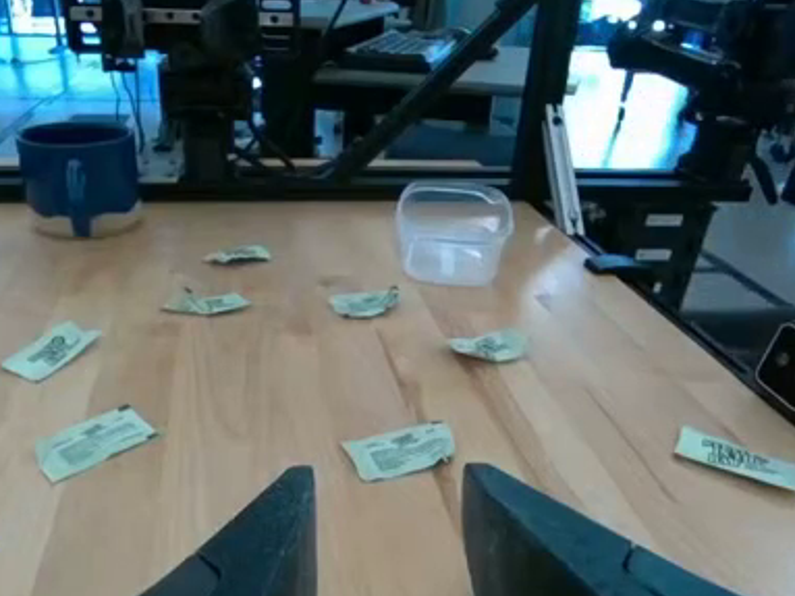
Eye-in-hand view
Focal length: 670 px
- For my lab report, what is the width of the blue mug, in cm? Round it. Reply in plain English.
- From the image, the width of the blue mug is estimated at 10 cm.
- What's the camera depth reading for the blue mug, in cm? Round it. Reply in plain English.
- The estimated depth of the blue mug from the camera is 57 cm.
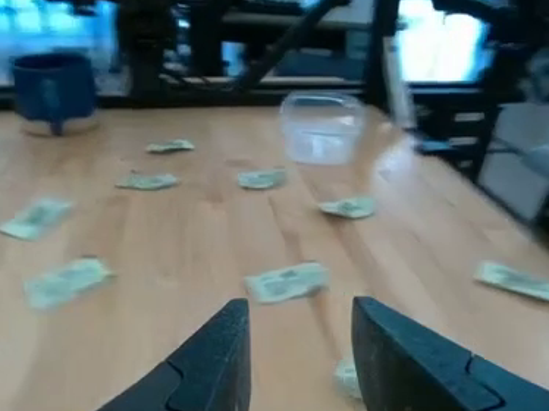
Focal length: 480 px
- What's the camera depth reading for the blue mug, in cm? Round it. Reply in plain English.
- The estimated depth of the blue mug from the camera is 56 cm.
